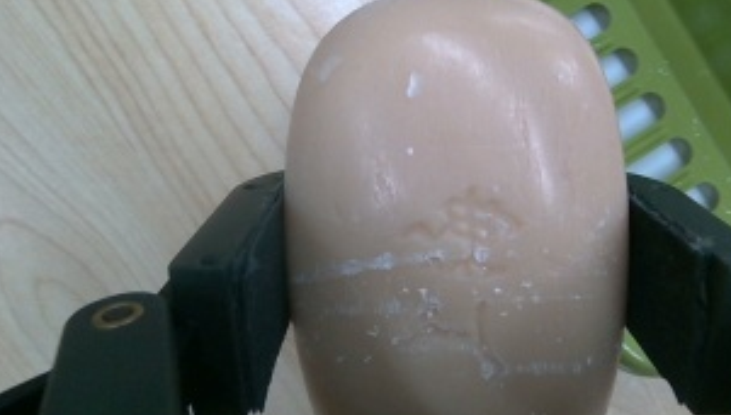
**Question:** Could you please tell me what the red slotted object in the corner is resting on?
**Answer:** The slotted object is green, not red.

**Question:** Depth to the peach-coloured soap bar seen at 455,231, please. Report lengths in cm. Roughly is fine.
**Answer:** 8

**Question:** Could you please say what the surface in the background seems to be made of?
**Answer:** It seems to be made of light wood or a wood-effect laminate, as it has a visible grain pattern.

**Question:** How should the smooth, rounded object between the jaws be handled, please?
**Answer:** Grip it firmly but gently by its sides, as its smooth surface could slip or get marked.

